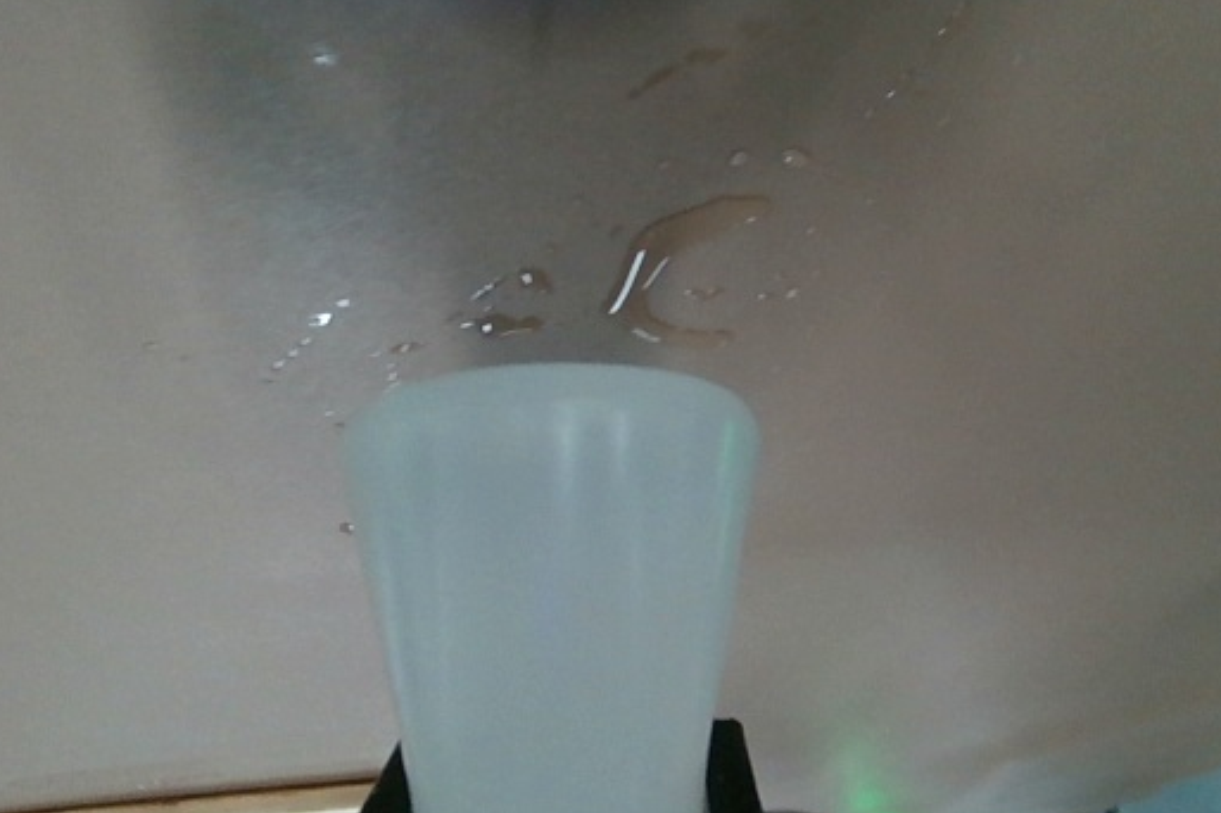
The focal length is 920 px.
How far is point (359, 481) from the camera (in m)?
0.143
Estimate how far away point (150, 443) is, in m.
0.269
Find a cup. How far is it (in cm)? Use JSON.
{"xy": [552, 507], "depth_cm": 13.1}
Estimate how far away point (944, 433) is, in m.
0.342
